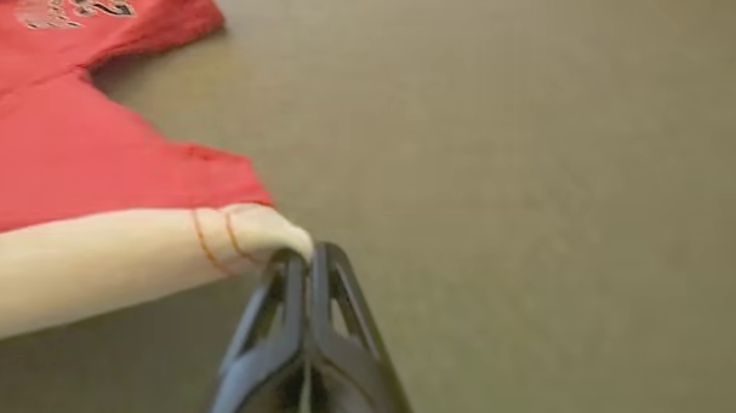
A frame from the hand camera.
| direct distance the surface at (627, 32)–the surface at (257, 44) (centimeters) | 20.2 |
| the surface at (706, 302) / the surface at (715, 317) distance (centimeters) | 0.7 |
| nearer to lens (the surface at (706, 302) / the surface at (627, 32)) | surface at (706, 302) |
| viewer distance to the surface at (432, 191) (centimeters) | 25.3 |
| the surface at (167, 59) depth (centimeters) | 30.8 |
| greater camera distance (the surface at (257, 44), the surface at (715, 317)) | surface at (257, 44) |
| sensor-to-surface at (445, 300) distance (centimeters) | 22.1 |
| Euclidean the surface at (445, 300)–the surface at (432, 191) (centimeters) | 5.1 |
